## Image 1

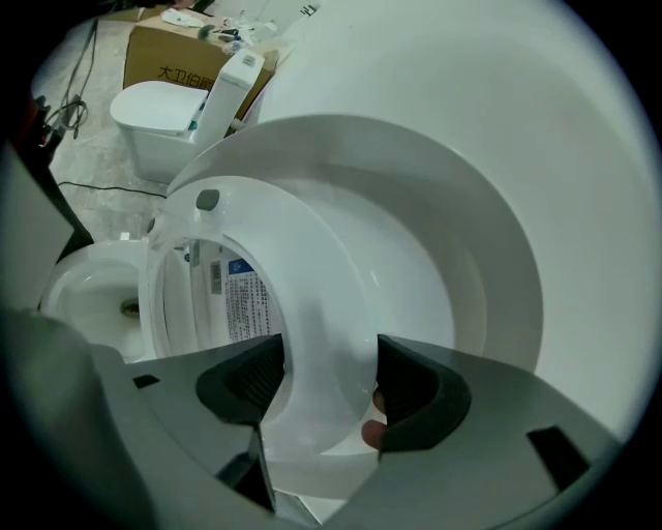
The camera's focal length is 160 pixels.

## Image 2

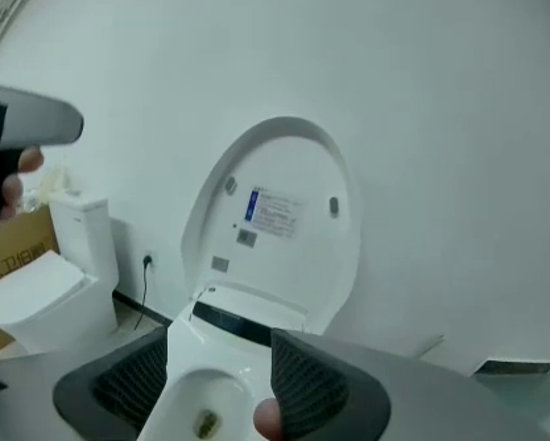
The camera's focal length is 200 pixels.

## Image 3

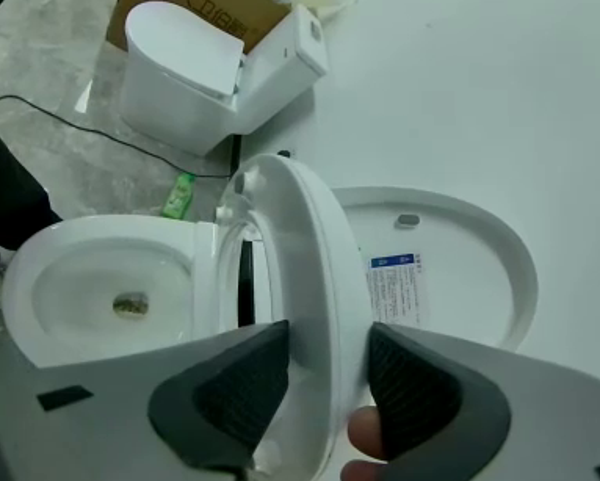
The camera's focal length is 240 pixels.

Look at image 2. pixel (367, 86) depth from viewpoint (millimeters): 452
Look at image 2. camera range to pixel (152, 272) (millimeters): 799
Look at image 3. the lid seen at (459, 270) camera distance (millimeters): 344
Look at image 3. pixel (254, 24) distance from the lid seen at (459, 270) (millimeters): 1196
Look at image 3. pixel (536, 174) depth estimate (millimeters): 290
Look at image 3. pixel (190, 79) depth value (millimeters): 621
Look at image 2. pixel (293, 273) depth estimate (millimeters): 526
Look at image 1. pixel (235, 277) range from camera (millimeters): 179
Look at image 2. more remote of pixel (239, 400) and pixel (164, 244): pixel (164, 244)
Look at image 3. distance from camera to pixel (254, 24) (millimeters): 796
